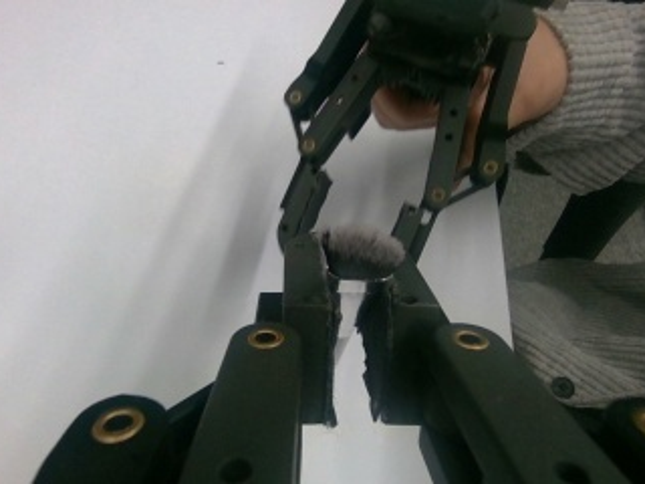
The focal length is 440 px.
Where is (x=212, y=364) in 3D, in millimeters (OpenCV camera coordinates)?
(-58, 64, 229)

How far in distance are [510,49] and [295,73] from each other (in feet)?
0.765

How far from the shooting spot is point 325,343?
79 mm

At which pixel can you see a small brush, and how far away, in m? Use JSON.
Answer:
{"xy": [361, 249], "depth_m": 0.094}

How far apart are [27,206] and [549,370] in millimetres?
379

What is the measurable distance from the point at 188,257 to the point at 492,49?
0.192 m

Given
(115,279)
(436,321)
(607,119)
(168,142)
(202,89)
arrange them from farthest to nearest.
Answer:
(202,89) > (168,142) > (607,119) > (115,279) > (436,321)

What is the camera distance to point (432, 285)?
277 millimetres

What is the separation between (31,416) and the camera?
0.659 ft

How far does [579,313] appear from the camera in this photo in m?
0.377

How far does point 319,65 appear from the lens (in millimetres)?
188

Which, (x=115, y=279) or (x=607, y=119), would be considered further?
(x=607, y=119)

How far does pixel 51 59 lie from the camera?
0.340 m

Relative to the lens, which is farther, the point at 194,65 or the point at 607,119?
the point at 194,65

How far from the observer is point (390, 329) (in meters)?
0.082

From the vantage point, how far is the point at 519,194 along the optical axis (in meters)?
1.163

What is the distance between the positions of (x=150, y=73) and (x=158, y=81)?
0.012 m

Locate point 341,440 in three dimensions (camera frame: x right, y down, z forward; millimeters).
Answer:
(9, 99, 218)
